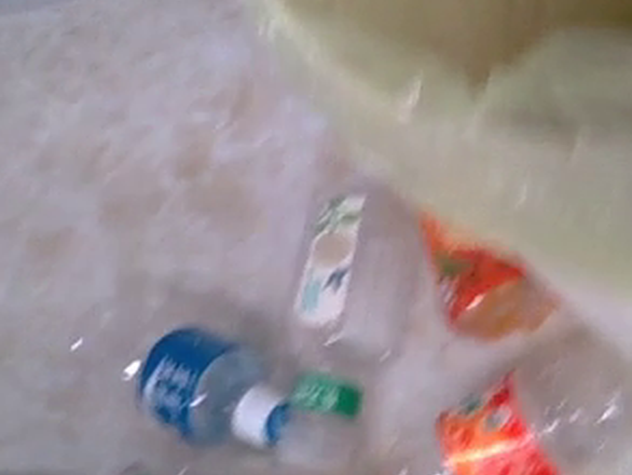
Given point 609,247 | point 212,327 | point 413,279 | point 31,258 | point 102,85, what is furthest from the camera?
point 102,85

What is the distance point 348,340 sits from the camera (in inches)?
18.29

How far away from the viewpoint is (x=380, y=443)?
47.6cm

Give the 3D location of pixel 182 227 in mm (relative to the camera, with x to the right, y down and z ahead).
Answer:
(-98, -7, 630)

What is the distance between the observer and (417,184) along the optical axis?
0.629 ft

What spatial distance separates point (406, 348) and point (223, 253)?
0.166 m

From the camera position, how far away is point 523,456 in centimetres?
38.0

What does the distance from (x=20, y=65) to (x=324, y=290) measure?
522mm

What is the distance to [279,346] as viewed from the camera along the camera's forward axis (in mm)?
541

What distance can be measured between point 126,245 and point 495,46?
36.9 centimetres

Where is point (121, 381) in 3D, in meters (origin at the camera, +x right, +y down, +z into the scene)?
(-0.136, 0.100, 0.597)

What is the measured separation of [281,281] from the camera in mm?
563

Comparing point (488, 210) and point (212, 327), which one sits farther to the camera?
point (212, 327)

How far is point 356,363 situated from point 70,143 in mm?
375

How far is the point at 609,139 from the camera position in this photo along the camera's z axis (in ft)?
0.488

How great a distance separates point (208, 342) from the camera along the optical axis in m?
0.504

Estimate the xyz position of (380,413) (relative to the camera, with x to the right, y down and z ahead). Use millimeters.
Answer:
(37, 101, 485)

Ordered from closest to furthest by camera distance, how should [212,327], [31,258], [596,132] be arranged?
[596,132] → [212,327] → [31,258]

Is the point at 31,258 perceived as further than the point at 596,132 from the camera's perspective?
Yes

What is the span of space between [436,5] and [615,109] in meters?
0.198

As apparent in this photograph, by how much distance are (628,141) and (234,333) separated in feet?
1.439

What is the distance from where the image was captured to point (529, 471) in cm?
38.1

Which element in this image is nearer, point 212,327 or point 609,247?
point 609,247
